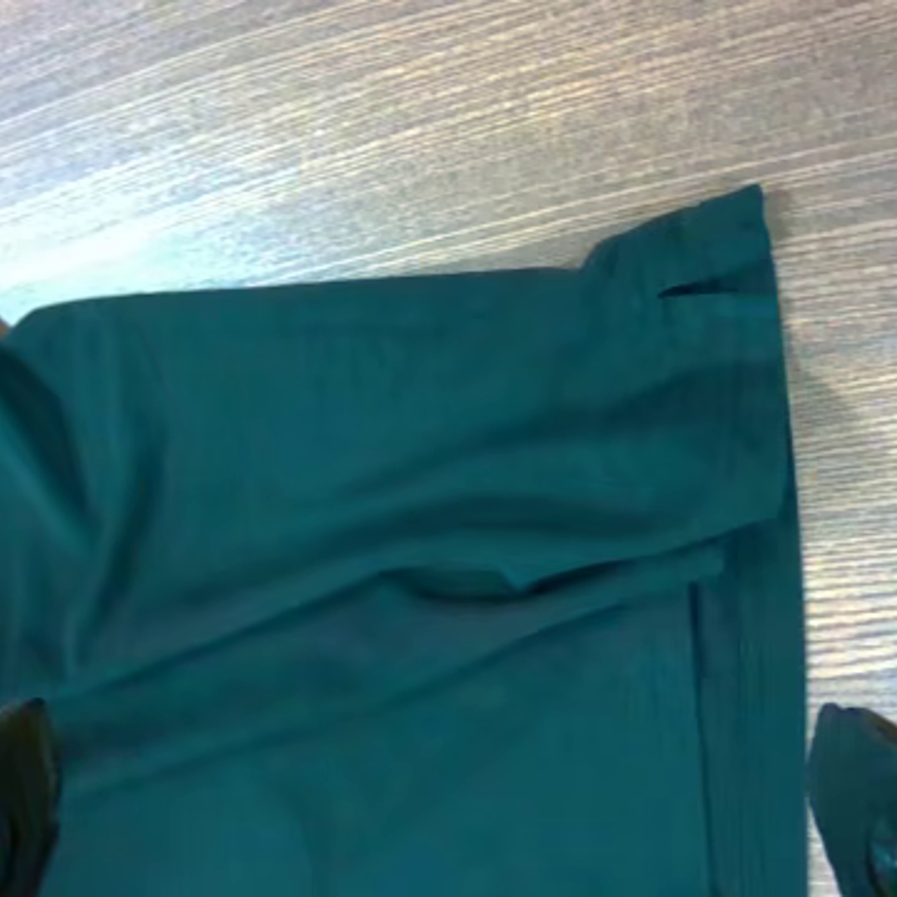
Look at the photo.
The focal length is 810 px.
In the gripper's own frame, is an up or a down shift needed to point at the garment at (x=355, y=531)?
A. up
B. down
B
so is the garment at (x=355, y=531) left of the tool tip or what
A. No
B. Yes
B
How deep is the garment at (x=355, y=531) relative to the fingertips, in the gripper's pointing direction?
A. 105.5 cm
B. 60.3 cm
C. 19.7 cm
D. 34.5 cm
C
